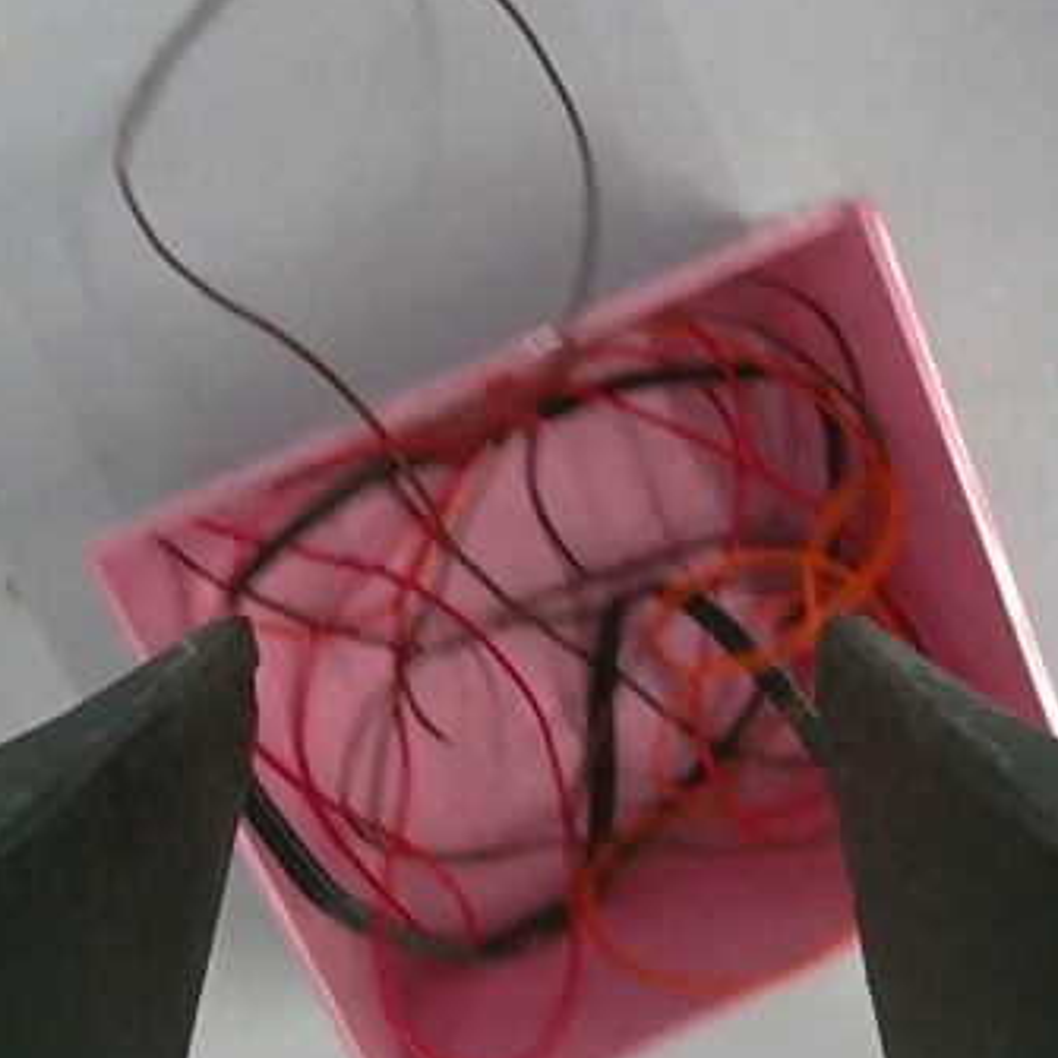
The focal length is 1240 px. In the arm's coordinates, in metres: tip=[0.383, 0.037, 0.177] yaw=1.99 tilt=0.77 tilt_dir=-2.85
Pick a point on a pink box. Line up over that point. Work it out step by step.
Pink box: pixel (743, 917)
Going straight down, the gripper lands at: (459, 485)
Error right in the picture ~ 0.063 m
Error up in the picture ~ -0.099 m
Picture right, in the arm's axes = (cos(yaw), sin(yaw)) = (cos(1.99), sin(1.99)) = (-0.407, 0.913)
Picture up, in the arm's axes = (-sin(yaw), cos(yaw)) = (-0.913, -0.407)
Move = error right * picture right + error up * picture up = 0.063 * (-0.407, 0.913) + (-0.099) * (-0.913, -0.407) = (0.065, 0.098) m
New position = tip + move = (0.383, 0.037) + (0.065, 0.098) = (0.448, 0.135) m
Length of the move = sqrt(0.065**2 + 0.098**2) = 0.118 m
Lined up already (within 0.02 m)? 0.118 >= 0.02, so no
